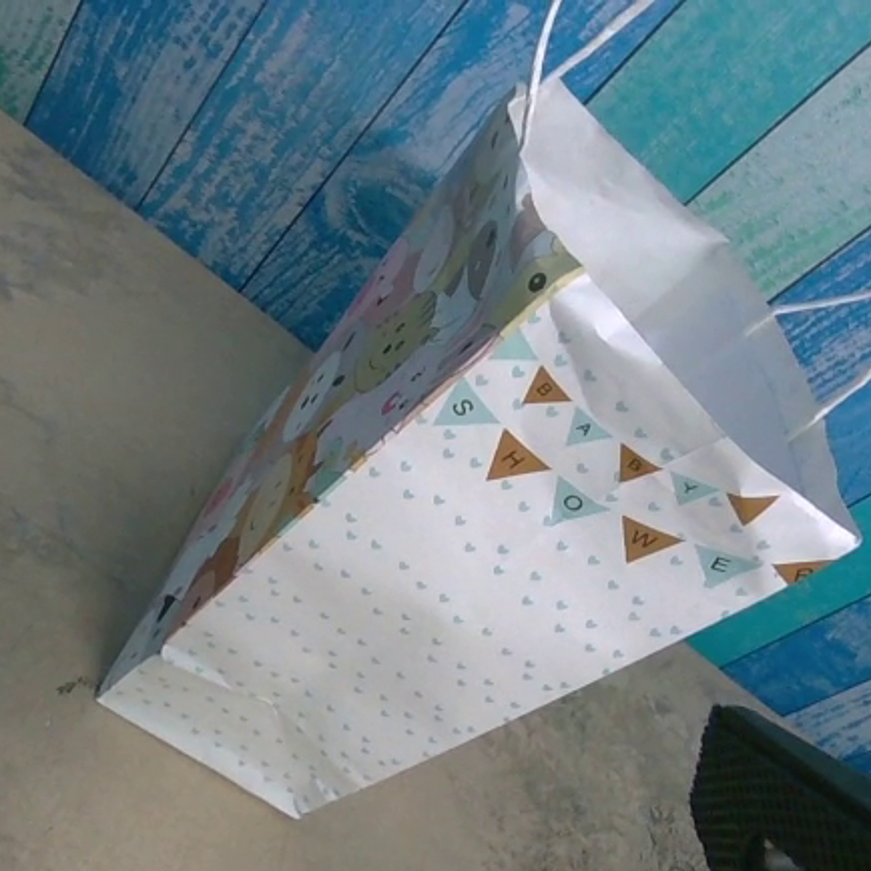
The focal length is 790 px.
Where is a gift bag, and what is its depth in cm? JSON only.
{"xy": [544, 460], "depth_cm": 21.8}
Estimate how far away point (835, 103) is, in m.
0.46
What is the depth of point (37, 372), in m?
0.42
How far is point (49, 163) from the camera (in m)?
0.53
